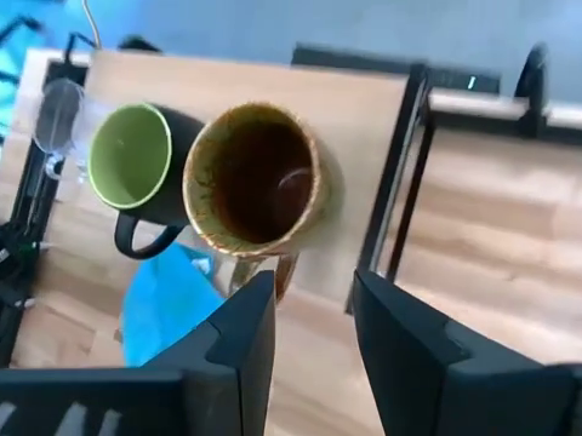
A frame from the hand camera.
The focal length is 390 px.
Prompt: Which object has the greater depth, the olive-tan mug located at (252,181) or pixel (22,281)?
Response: Pixel (22,281)

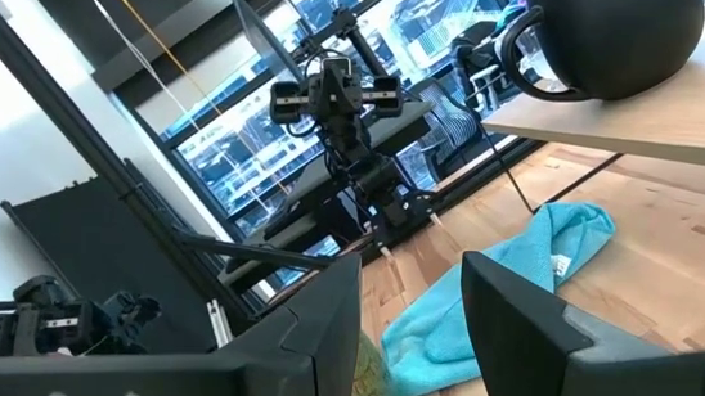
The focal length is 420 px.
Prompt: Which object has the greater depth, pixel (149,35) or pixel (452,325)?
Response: Pixel (149,35)

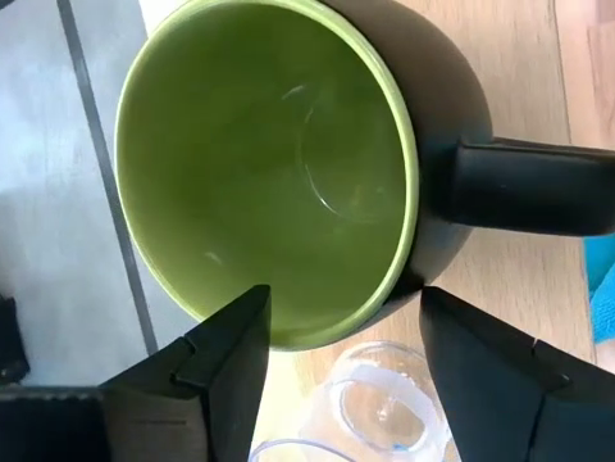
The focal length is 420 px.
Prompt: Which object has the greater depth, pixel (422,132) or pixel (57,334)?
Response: Pixel (57,334)

